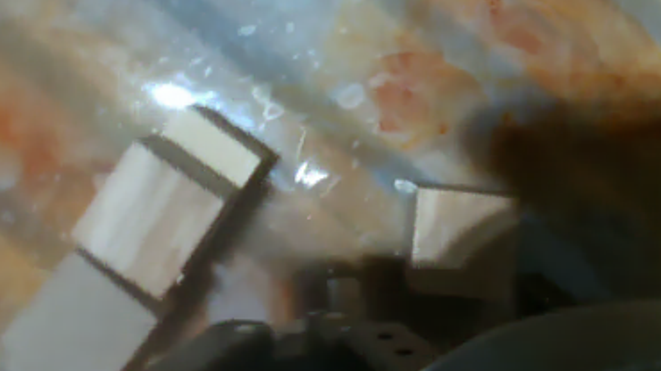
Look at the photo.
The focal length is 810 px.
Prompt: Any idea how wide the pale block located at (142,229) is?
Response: About 2.9 centimetres

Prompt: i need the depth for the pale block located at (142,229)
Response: About 20.7 centimetres

